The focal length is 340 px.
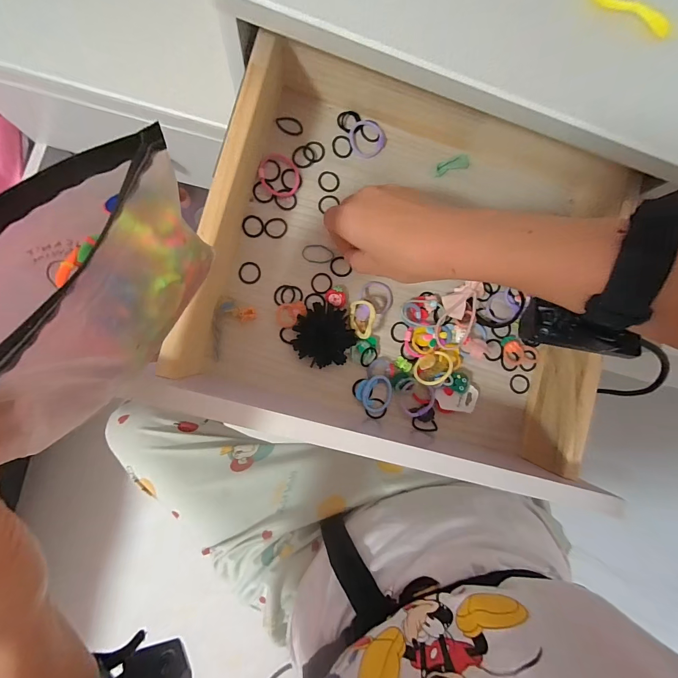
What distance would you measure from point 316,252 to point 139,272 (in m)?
0.19

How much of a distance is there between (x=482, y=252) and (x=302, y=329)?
16.1cm

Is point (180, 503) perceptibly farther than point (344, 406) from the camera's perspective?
Yes

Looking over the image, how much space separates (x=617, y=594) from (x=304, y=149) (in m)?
0.94

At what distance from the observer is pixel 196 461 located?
43.9 centimetres

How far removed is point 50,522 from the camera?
78.8 centimetres

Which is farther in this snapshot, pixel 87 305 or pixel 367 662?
pixel 367 662

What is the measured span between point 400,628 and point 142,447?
14.20 inches

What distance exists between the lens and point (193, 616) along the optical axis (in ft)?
3.09

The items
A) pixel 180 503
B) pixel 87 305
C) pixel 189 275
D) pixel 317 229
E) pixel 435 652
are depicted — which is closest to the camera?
pixel 87 305

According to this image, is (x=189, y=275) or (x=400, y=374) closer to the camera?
(x=189, y=275)

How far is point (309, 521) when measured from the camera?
41.9 centimetres

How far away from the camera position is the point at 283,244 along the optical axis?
12.64 inches

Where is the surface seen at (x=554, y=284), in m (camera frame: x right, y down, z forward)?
(0.124, -0.031, 0.194)

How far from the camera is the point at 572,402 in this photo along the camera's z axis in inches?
11.39

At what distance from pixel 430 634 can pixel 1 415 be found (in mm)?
304

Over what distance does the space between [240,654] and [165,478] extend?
876 mm

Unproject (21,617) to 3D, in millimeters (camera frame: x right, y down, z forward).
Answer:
(-126, 111, 134)

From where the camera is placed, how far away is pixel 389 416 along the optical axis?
0.33 meters

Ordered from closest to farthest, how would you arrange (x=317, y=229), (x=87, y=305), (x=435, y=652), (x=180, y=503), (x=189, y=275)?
(x=87, y=305)
(x=189, y=275)
(x=435, y=652)
(x=317, y=229)
(x=180, y=503)

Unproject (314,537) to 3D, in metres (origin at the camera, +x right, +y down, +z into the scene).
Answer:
(-0.031, 0.249, 0.424)

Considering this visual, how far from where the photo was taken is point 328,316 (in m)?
0.31

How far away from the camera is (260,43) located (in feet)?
0.86
